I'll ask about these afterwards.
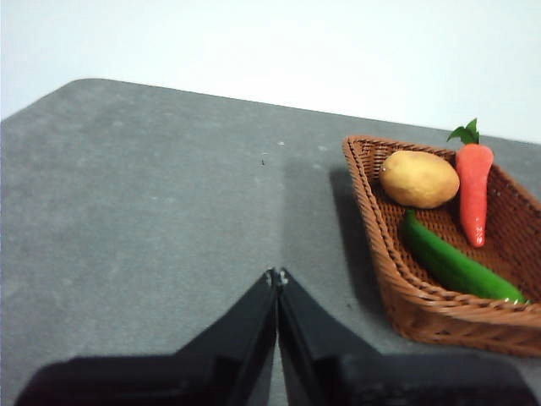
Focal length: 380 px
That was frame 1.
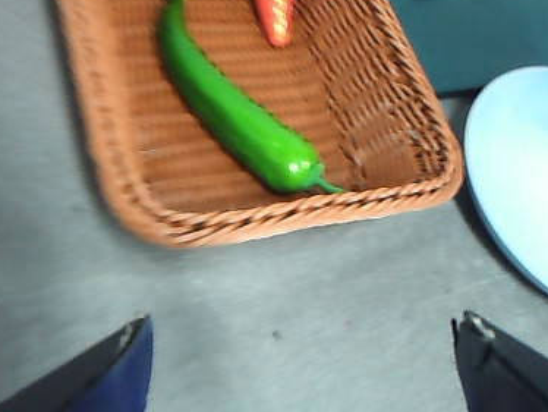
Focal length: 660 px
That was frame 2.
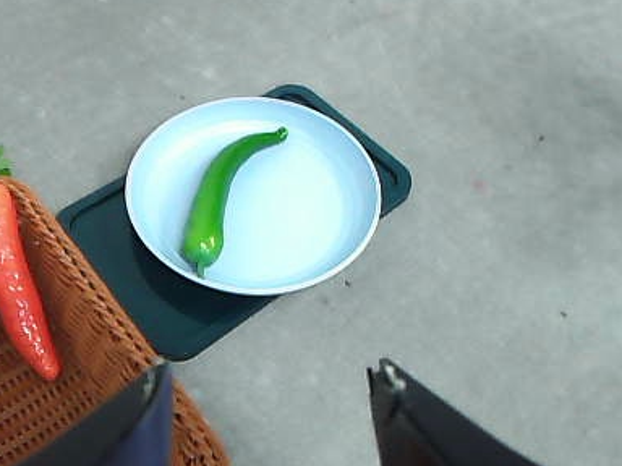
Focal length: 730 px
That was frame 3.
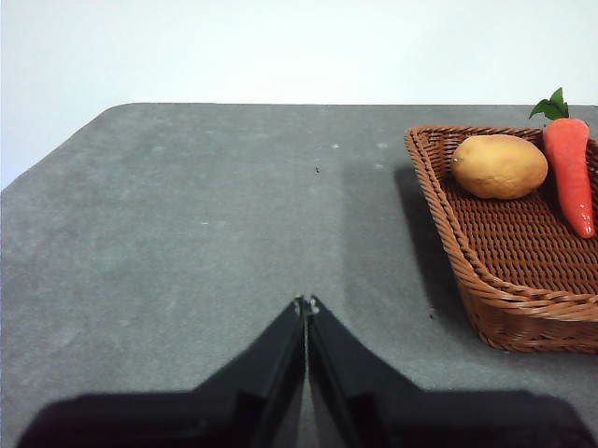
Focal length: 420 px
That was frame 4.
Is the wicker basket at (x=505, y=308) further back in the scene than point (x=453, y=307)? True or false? false
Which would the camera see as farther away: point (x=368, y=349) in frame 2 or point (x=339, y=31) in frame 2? point (x=339, y=31) in frame 2
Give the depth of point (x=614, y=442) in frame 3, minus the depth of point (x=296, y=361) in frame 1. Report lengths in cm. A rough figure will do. 42 cm
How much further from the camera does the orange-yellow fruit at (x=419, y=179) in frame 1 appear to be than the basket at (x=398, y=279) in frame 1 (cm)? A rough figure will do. roughly 15 cm
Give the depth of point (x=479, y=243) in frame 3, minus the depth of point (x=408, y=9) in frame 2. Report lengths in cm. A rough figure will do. 10 cm
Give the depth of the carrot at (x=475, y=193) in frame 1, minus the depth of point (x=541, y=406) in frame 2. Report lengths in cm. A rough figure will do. 32 cm
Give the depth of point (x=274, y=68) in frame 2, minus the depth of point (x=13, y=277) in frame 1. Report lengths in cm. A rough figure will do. 15 cm
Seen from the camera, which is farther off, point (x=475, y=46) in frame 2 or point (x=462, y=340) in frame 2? point (x=475, y=46) in frame 2
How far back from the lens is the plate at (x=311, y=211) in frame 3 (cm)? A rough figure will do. roughly 60 cm
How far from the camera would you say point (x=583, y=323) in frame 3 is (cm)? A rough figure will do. roughly 57 cm
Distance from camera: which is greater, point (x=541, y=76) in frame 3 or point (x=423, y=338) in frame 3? point (x=541, y=76) in frame 3
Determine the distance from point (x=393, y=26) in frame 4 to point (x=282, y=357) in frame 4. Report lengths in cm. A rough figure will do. roughly 69 cm
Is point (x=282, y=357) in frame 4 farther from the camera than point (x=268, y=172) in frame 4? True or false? false
